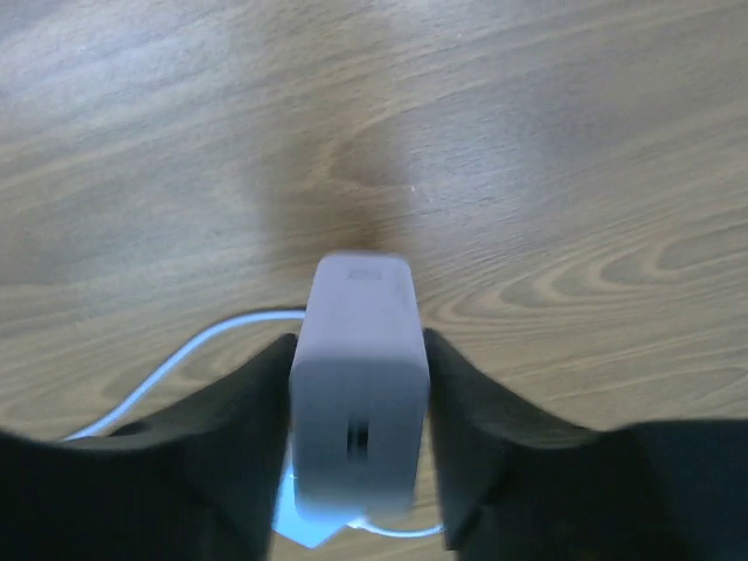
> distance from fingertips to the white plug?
The gap is 0.043 m.
